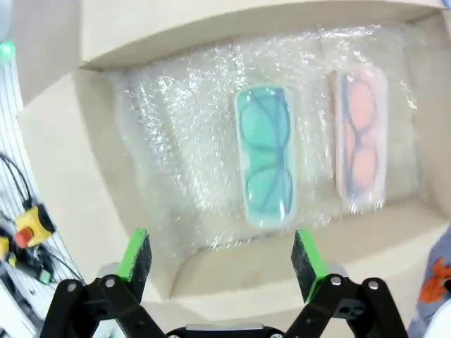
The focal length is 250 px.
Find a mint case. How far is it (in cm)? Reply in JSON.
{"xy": [266, 155], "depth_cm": 25.8}
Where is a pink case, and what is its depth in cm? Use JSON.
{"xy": [361, 148], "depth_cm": 25.6}
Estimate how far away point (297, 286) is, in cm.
24.6
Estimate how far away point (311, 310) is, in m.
0.076
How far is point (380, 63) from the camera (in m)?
0.243
